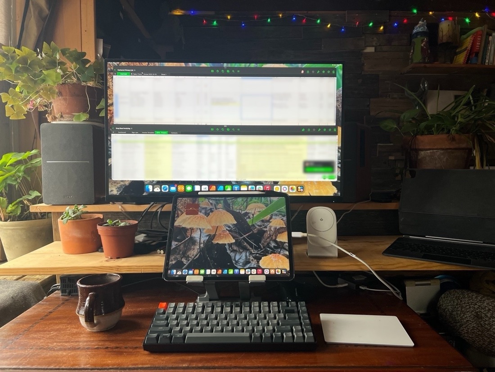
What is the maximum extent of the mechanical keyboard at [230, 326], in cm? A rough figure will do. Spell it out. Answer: thirty-one centimetres
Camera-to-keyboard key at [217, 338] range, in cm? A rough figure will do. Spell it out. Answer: seventy-six centimetres
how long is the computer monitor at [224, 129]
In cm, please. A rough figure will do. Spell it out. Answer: fifty-eight centimetres
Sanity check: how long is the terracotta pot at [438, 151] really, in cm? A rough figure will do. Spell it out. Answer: eighteen centimetres
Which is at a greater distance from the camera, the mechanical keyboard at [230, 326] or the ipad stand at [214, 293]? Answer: the ipad stand
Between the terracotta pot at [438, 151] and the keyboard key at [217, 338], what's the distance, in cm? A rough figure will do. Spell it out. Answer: seventy-nine centimetres
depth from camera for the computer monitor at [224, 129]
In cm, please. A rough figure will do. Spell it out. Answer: one hundred one centimetres
